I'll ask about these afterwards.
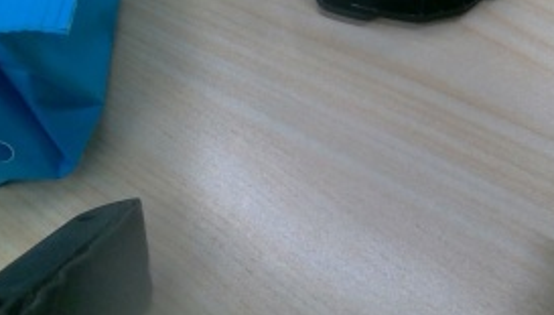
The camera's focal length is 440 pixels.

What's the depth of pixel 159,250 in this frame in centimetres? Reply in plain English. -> About 10.2 cm.
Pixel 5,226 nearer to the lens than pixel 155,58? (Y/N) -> Y
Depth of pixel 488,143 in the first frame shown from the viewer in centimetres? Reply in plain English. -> About 10.7 cm from the camera.
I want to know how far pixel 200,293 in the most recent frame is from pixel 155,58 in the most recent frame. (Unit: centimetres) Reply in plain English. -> That's roughly 7.0 cm.
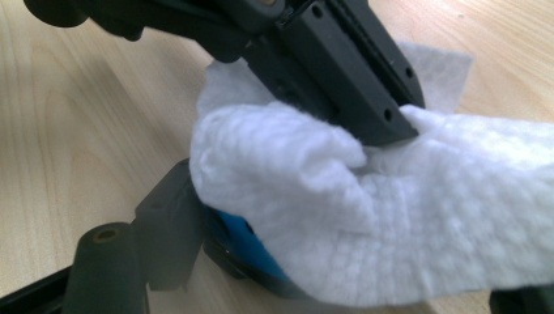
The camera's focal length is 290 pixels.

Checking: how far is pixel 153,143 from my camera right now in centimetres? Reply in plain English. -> Its depth is about 12.2 cm.
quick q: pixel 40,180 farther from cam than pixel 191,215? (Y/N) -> Y
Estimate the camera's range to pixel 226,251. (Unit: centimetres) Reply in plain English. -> Roughly 8.2 cm.
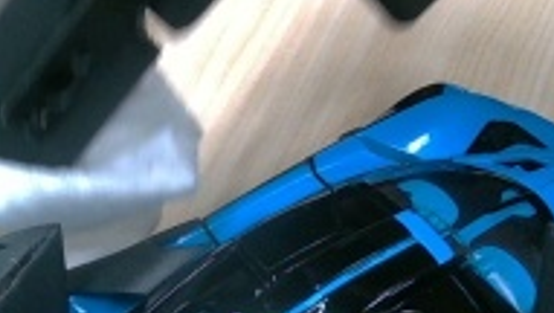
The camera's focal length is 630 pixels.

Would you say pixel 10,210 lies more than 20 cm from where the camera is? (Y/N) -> N
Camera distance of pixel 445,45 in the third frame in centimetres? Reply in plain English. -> It's 18.8 cm away.
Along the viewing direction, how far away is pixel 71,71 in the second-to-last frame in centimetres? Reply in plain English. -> Around 14.6 cm.
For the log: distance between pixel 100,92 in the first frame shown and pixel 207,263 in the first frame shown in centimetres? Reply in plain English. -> It's about 4.7 cm.
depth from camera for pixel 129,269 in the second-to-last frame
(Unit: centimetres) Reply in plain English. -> Around 4.9 cm.
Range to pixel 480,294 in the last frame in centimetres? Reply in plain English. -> Somewhere near 10.1 cm.
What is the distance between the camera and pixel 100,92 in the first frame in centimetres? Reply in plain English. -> Approximately 10.9 cm.
